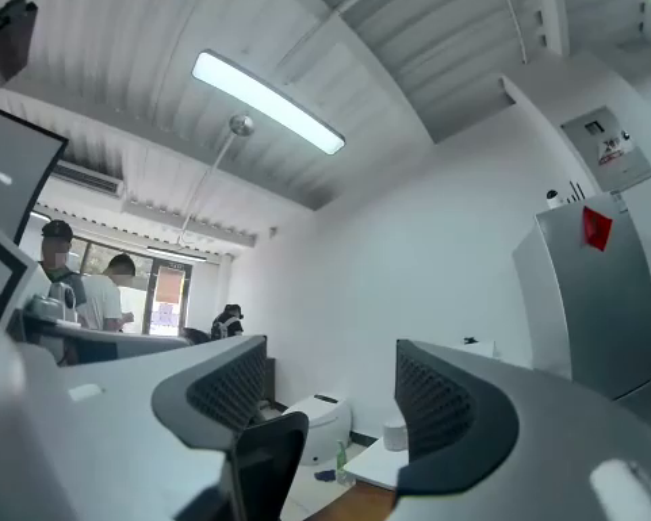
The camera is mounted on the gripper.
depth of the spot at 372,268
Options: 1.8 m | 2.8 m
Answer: 1.8 m
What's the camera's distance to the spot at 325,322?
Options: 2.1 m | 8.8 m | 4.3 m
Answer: 2.1 m
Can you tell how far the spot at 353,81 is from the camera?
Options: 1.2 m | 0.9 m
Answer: 1.2 m
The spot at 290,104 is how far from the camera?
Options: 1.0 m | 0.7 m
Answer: 1.0 m
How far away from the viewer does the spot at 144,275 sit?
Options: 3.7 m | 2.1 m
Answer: 3.7 m
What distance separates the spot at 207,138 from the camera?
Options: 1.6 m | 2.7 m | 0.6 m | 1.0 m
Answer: 1.6 m
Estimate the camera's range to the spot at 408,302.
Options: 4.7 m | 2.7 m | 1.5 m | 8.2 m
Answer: 1.5 m
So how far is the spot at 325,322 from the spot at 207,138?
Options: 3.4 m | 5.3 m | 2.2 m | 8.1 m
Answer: 2.2 m
